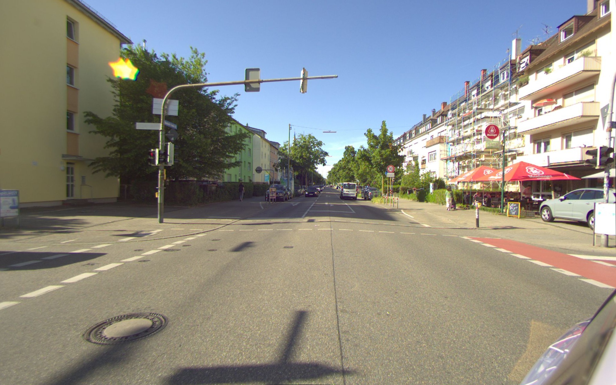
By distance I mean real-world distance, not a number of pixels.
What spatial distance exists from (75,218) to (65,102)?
9.62m

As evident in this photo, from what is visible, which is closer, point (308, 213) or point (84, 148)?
point (308, 213)

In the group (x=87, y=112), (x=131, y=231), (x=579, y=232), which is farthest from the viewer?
(x=87, y=112)

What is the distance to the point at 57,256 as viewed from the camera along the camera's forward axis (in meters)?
6.79

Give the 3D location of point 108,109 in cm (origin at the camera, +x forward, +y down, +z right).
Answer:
(2303, -550, -1410)

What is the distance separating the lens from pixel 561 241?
993 cm

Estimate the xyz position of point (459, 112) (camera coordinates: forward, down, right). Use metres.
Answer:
(34.92, -8.03, 17.02)

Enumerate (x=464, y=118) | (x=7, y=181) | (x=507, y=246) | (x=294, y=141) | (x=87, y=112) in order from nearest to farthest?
(x=507, y=246) → (x=7, y=181) → (x=87, y=112) → (x=464, y=118) → (x=294, y=141)

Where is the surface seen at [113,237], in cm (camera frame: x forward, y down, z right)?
(961, 140, -574)

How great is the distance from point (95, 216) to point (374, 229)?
12195 mm

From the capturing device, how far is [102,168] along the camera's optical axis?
67.5 ft

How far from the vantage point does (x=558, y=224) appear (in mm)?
13260

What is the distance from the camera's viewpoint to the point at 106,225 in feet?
39.5

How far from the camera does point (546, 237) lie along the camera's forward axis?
35.2 ft

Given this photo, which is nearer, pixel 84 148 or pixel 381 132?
pixel 84 148

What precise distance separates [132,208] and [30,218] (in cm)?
559

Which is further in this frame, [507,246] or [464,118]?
[464,118]

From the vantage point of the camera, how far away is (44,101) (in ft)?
58.4

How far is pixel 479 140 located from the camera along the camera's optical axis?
3319 cm

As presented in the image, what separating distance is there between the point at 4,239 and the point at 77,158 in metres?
11.8

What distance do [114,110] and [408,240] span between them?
18.9 metres

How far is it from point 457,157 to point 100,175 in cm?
3380

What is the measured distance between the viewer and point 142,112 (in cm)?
1949
